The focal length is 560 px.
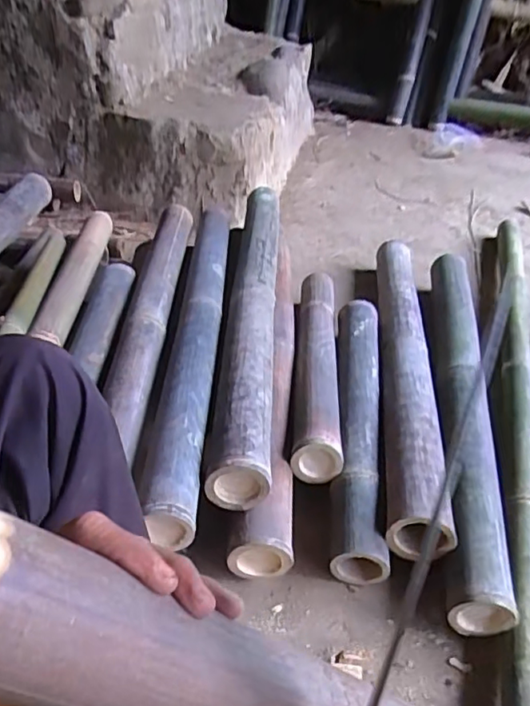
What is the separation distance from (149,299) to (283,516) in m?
0.467

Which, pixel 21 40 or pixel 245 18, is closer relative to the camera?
pixel 21 40

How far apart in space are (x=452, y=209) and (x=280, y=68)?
579 mm

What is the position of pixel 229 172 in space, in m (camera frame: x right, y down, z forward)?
(-0.092, -0.399, 1.481)

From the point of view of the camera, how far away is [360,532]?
0.690m

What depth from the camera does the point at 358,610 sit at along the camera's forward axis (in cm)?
67.5

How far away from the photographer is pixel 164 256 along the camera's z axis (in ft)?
3.637

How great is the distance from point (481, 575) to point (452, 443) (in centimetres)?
23.7

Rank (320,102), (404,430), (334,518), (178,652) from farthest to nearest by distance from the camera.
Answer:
(320,102), (404,430), (334,518), (178,652)

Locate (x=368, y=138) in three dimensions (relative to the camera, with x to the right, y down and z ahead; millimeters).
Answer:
(302, -606, 1959)

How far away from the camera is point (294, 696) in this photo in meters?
0.224

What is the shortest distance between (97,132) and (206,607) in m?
1.530

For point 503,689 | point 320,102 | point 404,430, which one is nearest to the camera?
point 503,689

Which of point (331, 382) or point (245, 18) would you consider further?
point (245, 18)

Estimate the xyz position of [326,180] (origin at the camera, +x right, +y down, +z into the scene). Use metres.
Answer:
(0.161, -0.445, 1.763)

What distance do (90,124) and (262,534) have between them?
1.253m

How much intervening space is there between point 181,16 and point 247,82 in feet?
0.721

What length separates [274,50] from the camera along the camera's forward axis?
1.717 metres

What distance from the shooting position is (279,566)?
670mm

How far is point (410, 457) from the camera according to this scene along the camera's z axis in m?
0.767

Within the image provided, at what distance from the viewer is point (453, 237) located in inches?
61.51

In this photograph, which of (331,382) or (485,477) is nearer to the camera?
(485,477)

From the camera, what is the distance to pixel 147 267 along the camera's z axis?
1082 mm
